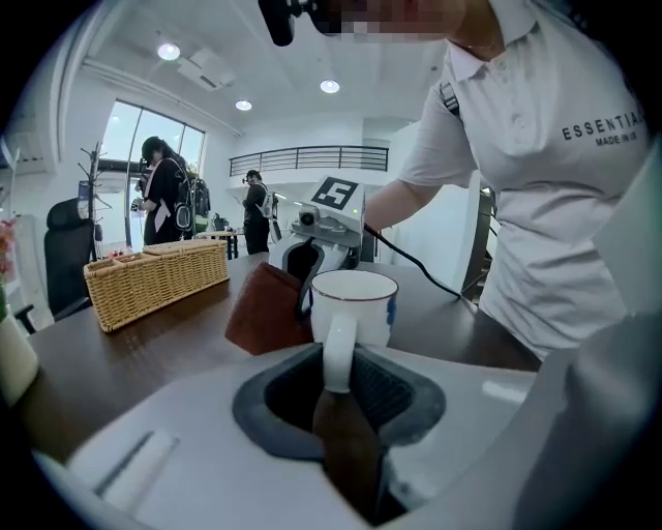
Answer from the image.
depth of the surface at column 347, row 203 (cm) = 18.9
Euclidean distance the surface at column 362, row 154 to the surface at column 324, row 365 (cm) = 536.5
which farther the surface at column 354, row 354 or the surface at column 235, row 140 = surface at column 235, row 140
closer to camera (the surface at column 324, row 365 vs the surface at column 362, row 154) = surface at column 324, row 365
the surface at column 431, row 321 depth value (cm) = 23.1
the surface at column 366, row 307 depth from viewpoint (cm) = 10.8
